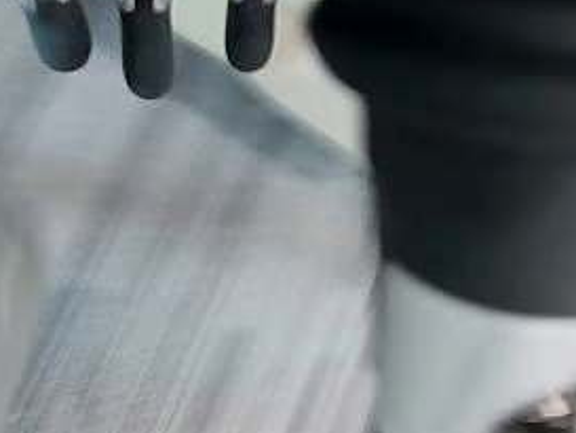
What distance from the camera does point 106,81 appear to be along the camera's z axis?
0.557m

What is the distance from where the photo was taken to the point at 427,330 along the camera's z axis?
9.8 cm

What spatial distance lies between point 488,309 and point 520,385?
0.061 ft

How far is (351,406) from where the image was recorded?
0.729m

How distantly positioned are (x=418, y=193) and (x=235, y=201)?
563 millimetres

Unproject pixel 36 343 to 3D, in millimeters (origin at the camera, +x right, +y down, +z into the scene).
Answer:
(-213, 108, 526)

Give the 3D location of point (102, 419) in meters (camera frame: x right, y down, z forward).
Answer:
(-0.166, 0.181, 0.562)

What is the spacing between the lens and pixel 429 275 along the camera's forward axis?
8.8cm

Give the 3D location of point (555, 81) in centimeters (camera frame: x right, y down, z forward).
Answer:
(2.5, -1.3, 6.5)

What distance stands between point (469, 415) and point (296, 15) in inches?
14.58

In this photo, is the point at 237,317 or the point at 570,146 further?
the point at 237,317

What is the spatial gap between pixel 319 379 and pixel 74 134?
366 millimetres

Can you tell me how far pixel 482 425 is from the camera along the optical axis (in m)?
0.107

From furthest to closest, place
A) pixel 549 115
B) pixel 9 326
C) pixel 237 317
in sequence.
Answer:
pixel 237 317 → pixel 9 326 → pixel 549 115

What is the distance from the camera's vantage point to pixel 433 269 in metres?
0.087

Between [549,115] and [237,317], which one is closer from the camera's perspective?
[549,115]

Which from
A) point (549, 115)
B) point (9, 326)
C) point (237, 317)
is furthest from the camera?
point (237, 317)

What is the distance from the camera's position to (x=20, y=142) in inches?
20.30

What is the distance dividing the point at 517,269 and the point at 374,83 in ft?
0.094

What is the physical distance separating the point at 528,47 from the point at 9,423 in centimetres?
55.0

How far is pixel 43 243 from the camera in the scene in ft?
1.732

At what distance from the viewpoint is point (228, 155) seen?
0.631 m

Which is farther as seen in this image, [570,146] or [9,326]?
[9,326]
